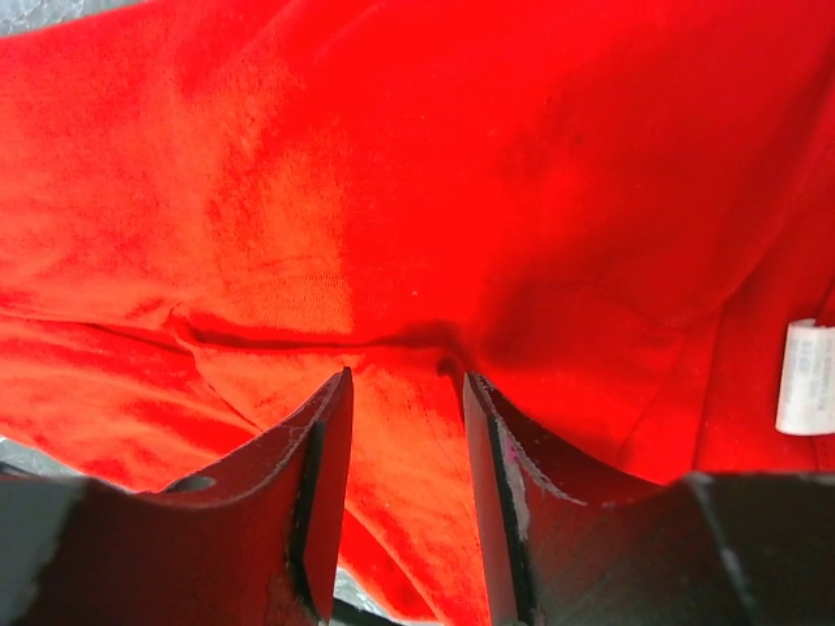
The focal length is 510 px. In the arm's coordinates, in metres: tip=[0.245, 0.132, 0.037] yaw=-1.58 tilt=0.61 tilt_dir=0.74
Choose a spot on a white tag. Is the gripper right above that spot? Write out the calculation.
White tag: at (806, 385)
Spot straight below the gripper: (425, 366)
Offset right in the image ≈ 0.095 m
Offset up in the image ≈ 0.018 m, after correcting for the viewing angle (in raw pixels, the point is below the landing spot)
Image right, in the arm's axes = (cos(yaw), sin(yaw)) = (cos(-1.58), sin(-1.58)) = (-0.009, -1.000)
Image up, in the arm's axes = (-sin(yaw), cos(yaw)) = (1.000, -0.009)
Move = offset right × image right + offset up × image up = 0.095 × (-0.009, -1.000) + 0.018 × (1.000, -0.009) = (0.017, -0.095) m
New position = tip + move = (0.245, 0.132) + (0.017, -0.095) = (0.262, 0.037) m
Length of the move = √(0.017² + (-0.095)²) = 0.097 m
Lined up (within 0.02 m)? 0.097 ≥ 0.02, so no
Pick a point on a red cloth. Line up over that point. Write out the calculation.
Red cloth: at (569, 198)
Spot straight below the gripper: (425, 366)
Offset right in the image ≈ 0.038 m
Offset up in the image ≈ 0.054 m
Image right, in the arm's axes = (cos(yaw), sin(yaw)) = (cos(-1.58), sin(-1.58)) = (-0.009, -1.000)
Image up, in the arm's axes = (-sin(yaw), cos(yaw)) = (1.000, -0.009)
Move = offset right × image right + offset up × image up = 0.038 × (-0.009, -1.000) + 0.054 × (1.000, -0.009) = (0.054, -0.038) m
New position = tip + move = (0.245, 0.132) + (0.054, -0.038) = (0.299, 0.094) m
Length of the move = √(0.054² + (-0.038)²) = 0.066 m
Lined up to begin with (within 0.02 m)? 0.066 ≥ 0.02, so no
